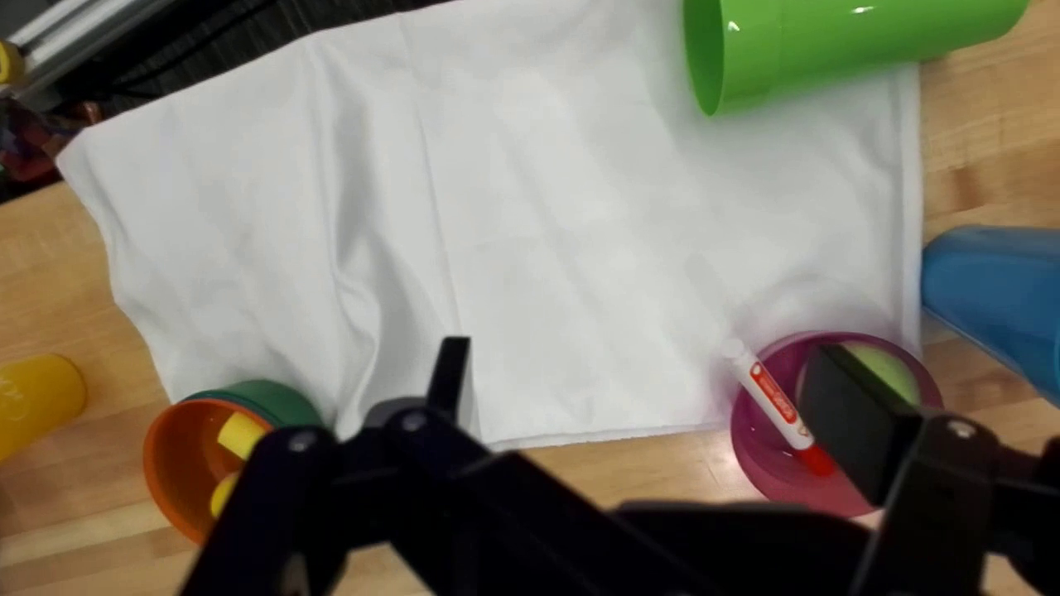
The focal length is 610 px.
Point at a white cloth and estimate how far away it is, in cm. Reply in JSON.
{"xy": [572, 232], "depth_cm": 41.0}
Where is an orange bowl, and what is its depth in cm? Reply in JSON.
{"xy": [186, 463], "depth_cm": 45.4}
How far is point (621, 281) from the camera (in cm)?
41.2
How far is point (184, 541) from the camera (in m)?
0.519
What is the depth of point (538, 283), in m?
0.421
